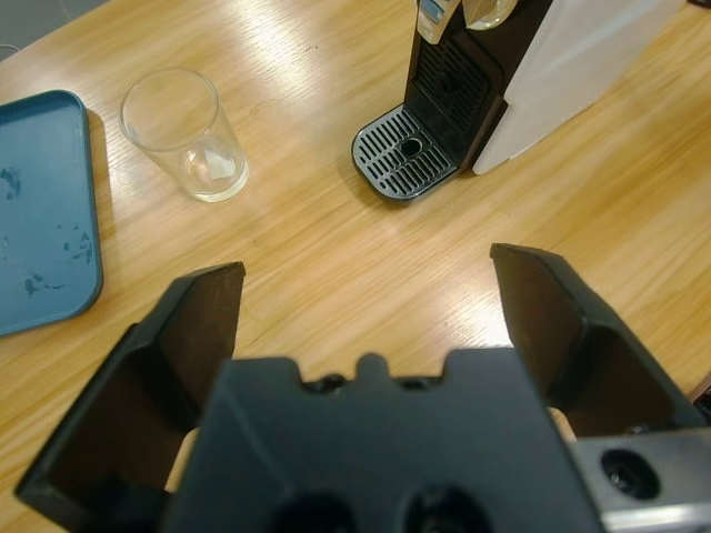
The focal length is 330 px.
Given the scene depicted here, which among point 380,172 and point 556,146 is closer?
point 380,172

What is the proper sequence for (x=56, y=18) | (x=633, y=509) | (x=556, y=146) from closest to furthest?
1. (x=633, y=509)
2. (x=556, y=146)
3. (x=56, y=18)

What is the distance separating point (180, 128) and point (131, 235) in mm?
109

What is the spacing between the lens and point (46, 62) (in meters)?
0.34

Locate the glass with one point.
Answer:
(186,136)

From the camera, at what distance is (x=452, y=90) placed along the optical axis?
243 mm

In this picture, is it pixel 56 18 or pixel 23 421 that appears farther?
pixel 56 18

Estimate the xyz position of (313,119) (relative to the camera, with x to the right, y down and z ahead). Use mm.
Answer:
(-49, -169, 331)

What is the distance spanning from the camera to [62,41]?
1.129ft

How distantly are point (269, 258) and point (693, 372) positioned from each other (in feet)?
1.28

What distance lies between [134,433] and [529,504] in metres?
0.07

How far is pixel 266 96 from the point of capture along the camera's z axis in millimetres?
335

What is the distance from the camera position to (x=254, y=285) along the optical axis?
29.3 cm

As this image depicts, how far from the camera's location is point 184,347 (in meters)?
0.08

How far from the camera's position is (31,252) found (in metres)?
0.29

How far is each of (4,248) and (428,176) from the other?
0.39 metres

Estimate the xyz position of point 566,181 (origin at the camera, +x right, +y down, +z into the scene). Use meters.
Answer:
(0.198, -0.104, 0.321)

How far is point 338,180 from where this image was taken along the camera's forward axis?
1.040ft
